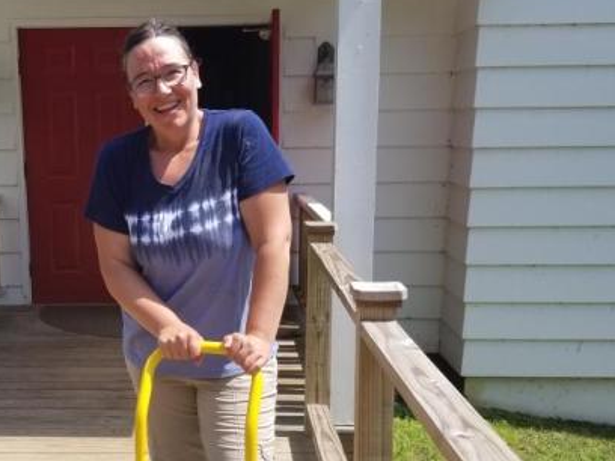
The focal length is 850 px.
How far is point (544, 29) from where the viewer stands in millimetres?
5171

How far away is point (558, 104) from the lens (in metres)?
5.23

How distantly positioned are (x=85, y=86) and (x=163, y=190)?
454cm

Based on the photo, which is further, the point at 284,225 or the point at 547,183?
the point at 547,183

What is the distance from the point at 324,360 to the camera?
4.05 meters

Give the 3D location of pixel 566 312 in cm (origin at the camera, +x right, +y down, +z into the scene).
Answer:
(159, 52, 546)

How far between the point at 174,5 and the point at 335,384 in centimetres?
324

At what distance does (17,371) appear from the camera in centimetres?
485

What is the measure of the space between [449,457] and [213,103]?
4997 millimetres

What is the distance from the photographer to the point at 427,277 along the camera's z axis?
6.08m

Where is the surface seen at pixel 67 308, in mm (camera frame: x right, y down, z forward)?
(-1827, 588, 6337)

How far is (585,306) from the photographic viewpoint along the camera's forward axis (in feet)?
17.9

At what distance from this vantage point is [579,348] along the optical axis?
5.51 metres

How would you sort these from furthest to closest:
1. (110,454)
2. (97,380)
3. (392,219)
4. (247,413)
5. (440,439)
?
(392,219) > (97,380) > (110,454) > (247,413) > (440,439)

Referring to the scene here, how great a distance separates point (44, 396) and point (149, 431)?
8.43ft

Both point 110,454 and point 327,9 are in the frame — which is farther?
point 327,9

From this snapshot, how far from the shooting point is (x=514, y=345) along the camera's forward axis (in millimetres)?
5497

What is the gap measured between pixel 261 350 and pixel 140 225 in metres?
0.41

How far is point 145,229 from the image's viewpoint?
6.37ft

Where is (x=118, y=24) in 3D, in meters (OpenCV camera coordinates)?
(-1.35, -1.46, 6.09)

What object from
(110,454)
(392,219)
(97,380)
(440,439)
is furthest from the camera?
(392,219)

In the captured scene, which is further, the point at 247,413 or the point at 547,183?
the point at 547,183

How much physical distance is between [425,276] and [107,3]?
9.67 ft
